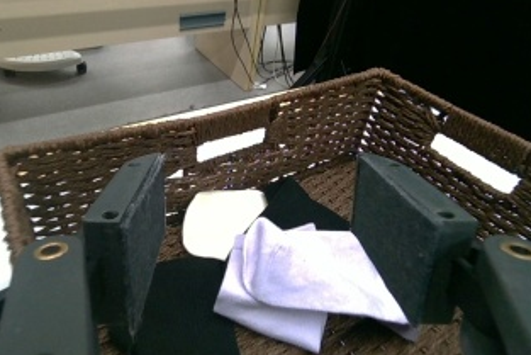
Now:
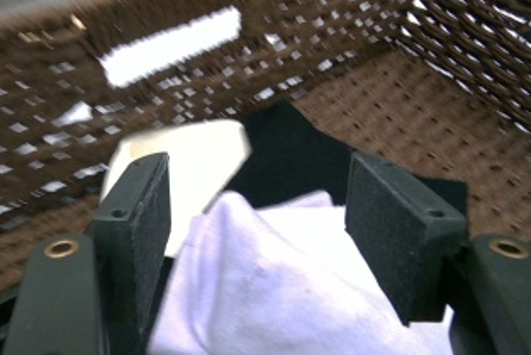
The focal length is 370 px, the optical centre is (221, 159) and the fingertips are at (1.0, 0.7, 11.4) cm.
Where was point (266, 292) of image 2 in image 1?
[283, 258]
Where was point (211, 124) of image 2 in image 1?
[243, 191]
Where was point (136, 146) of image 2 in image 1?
[202, 198]
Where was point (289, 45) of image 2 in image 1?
[290, 149]
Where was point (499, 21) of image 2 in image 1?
[407, 145]
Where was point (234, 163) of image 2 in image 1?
[258, 211]
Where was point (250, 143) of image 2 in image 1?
[267, 201]
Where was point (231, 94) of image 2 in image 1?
[256, 175]
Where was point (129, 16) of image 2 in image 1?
[216, 126]
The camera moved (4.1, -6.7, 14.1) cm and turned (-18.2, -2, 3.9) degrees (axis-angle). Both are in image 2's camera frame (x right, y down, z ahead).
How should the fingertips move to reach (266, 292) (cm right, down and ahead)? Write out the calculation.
In image 1: (283, 258)
Lens distortion: small
Without the rotation = (283, 258) rotated by (18.2, 2, -3.9) degrees = (297, 134)
Parallax in y = 134 - 292 = -158 px
Pixels from centre = 134 - 159 = -25 px
Depth = (focal length * move down - pixels from centre * move ahead) / parallax = (370 * (-6.7) - (-25) * 14.1) / (-158) = (-2479 - (-352.5)) / (-158) = -2126.5 / (-158) = 13.5 cm
Right of the camera = (x - centre x) * depth / focal length = (266 - 221) * 13.5 / 370 = 1.6 cm
Down from the camera = (y - centre y) * depth / focal length = (292 - 159) * 13.5 / 370 = 4.9 cm
Offset = (right, down, depth) - fingertips = (1.6, 4.9, 13.5) - (1.0, 0.7, 11.4) = (0.6, 4.2, 2.1) cm
Would closing now pinch that exact spot? no
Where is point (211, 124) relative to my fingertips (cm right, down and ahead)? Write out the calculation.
In image 1: (243, 191)
Lens distortion: small
Without the rotation = (243, 191) rotated by (18.2, 2, -3.9) degrees = (255, 70)
Parallax in y = 70 - 124 = -54 px
Pixels from centre = 70 - 159 = -89 px
Depth = (focal length * move down - pixels from centre * move ahead) / parallax = (370 * (-6.7) - (-89) * 14.1) / (-54) = (-2479 - (-1254.9)) / (-54) = -1224.1 / (-54) = 22.7 cm
Right of the camera = (x - centre x) * depth / focal length = (211 - 221) * 22.7 / 370 = -0.6 cm
Down from the camera = (y - centre y) * depth / focal length = (124 - 159) * 22.7 / 370 = -2.1 cm
Offset = (right, down, depth) - fingertips = (-0.6, -2.1, 22.7) - (1.0, 0.7, 11.4) = (-1.6, -2.8, 11.3) cm
Would closing now pinch that exact spot? no
